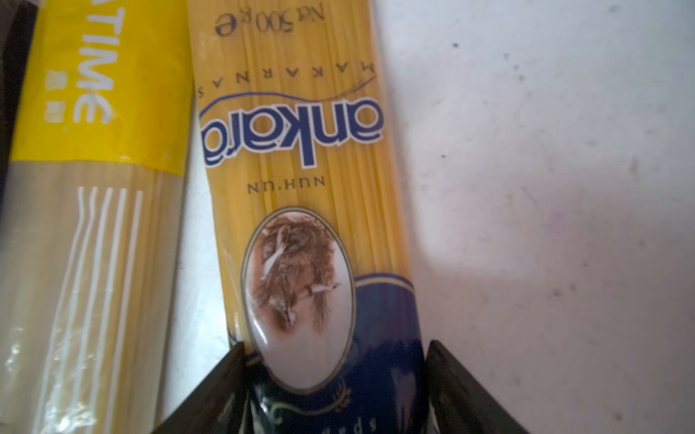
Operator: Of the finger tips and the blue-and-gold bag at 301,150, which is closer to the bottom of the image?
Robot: The finger tips.
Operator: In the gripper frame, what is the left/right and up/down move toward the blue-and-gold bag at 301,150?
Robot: Left: 0.01 m and up: 0.07 m.
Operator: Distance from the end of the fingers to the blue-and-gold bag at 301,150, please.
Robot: Approximately 0.07 m.
